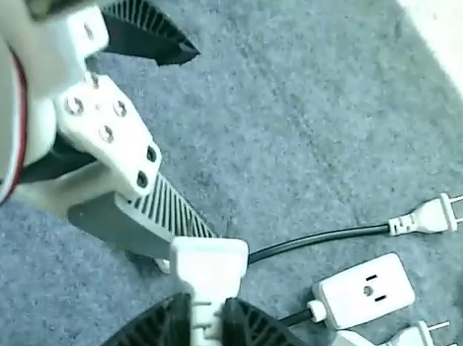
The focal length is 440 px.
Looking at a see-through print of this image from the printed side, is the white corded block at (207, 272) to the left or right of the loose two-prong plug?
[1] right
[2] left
2
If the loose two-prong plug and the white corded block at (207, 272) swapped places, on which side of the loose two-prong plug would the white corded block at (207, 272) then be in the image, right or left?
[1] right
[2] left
1
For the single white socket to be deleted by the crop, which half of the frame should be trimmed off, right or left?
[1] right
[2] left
1
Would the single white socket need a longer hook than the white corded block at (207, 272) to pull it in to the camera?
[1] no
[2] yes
2
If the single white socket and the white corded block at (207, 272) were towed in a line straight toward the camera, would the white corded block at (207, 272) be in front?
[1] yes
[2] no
1
